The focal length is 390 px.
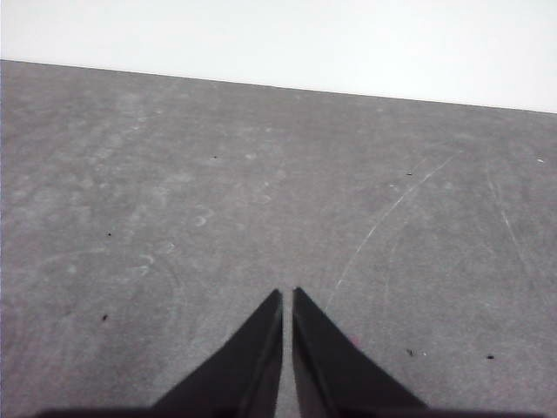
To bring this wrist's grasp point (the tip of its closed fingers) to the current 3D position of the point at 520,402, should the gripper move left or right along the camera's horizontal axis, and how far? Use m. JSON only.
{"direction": "right", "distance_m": 0.137}

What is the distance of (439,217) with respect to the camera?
388 mm

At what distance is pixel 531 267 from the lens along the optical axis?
33.6 cm

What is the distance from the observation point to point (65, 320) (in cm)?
24.8

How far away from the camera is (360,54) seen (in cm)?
64.9

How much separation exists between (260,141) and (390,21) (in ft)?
1.018

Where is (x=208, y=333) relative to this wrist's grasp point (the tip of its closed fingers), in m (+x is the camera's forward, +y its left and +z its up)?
(0.127, 0.050, -0.051)

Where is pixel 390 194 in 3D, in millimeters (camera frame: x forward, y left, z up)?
(417, -111, 14)

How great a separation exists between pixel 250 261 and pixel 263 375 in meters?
0.227

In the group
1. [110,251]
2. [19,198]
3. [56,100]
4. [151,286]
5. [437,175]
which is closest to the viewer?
[151,286]

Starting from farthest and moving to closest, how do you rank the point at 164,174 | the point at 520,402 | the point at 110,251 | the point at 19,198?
1. the point at 164,174
2. the point at 19,198
3. the point at 110,251
4. the point at 520,402

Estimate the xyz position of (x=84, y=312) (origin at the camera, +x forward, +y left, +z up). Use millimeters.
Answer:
(254, 129, -67)

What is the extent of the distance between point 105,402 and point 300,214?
21.9 cm

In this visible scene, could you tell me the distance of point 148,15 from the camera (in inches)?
24.54

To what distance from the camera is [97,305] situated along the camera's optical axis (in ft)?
0.853

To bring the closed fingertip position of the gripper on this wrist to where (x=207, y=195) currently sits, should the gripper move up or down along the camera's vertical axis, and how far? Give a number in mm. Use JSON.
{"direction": "up", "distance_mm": 42}

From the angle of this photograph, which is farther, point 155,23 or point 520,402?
point 155,23

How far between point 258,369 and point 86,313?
217 mm

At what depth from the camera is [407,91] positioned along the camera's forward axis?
2.241 ft

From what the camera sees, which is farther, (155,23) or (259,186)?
(155,23)

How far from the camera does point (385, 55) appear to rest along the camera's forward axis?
0.648 meters

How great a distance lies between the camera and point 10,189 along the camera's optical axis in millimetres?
359

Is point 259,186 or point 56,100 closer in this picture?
point 259,186

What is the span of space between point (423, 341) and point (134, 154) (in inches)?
13.62

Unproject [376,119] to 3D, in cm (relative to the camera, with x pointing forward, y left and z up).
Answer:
(59.8, -13.8, 13.4)

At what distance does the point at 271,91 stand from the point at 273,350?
2.021 feet

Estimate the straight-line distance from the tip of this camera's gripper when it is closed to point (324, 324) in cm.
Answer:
2.7
